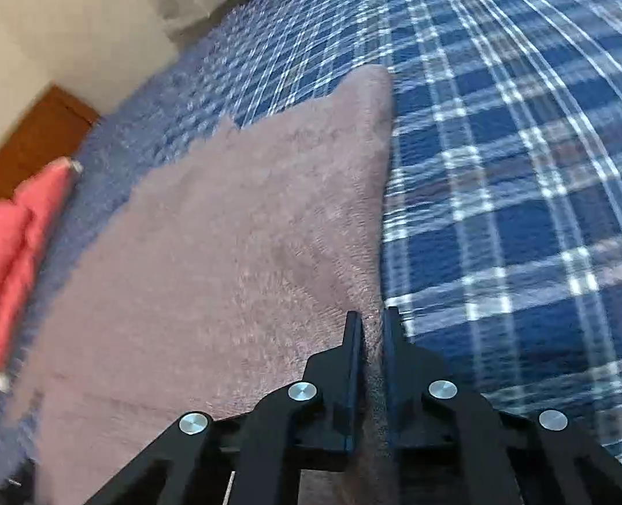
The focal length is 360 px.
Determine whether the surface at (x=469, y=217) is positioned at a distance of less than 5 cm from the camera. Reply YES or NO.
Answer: NO
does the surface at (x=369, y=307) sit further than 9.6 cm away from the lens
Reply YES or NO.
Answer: YES
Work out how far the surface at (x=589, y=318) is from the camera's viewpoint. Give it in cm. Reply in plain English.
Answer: Along the camera's viewing axis, the surface at (x=589, y=318) is 8.5 cm out.
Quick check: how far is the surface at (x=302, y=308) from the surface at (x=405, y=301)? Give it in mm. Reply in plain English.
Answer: Going straight from the surface at (x=302, y=308) to the surface at (x=405, y=301) covers 43 mm.
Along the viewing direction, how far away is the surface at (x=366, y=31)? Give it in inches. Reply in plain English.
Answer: The estimated depth of the surface at (x=366, y=31) from the camera is 11.1 in.
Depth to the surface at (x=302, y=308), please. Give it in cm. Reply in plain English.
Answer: Looking through the camera, the surface at (x=302, y=308) is about 14.8 cm away.
